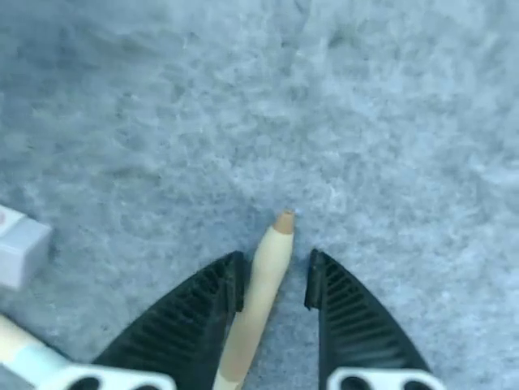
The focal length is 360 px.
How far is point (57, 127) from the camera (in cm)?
10.6
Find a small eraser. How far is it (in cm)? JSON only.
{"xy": [24, 237], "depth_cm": 10.7}
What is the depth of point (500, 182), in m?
0.110
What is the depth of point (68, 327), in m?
0.134
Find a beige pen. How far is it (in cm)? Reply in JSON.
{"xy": [272, 255], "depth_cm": 11.4}
